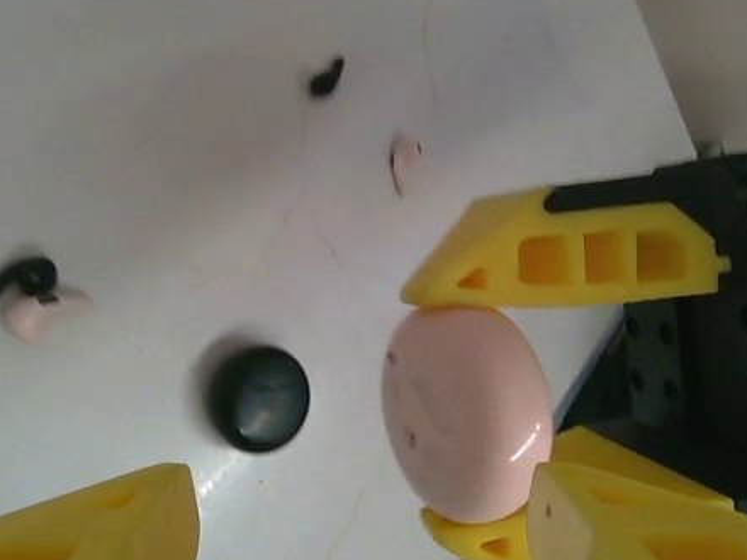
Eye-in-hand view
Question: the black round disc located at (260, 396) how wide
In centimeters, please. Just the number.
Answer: 4.6

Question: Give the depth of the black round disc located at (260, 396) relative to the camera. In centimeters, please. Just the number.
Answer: 29.6

